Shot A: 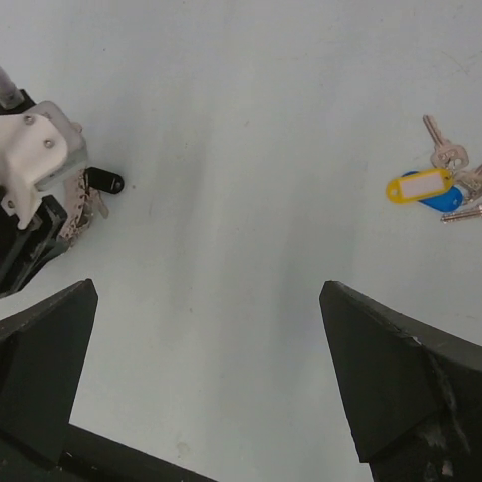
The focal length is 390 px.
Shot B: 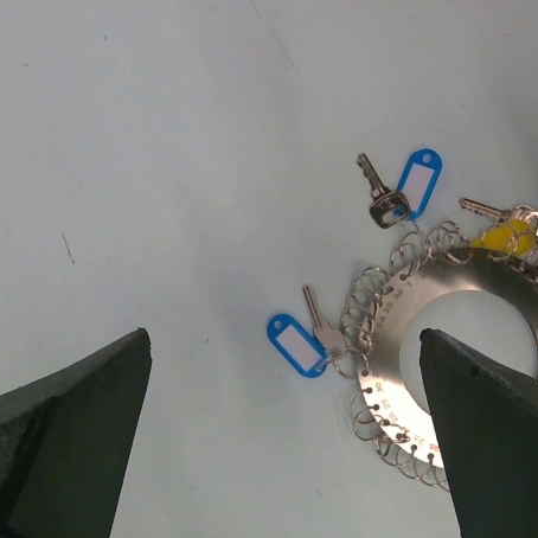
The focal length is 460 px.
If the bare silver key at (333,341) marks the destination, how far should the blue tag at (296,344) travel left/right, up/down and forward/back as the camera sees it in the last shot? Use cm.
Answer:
right by 2.4 centimeters; up by 0.3 centimeters; back by 0.3 centimeters
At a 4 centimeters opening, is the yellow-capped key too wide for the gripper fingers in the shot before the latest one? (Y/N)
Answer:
N
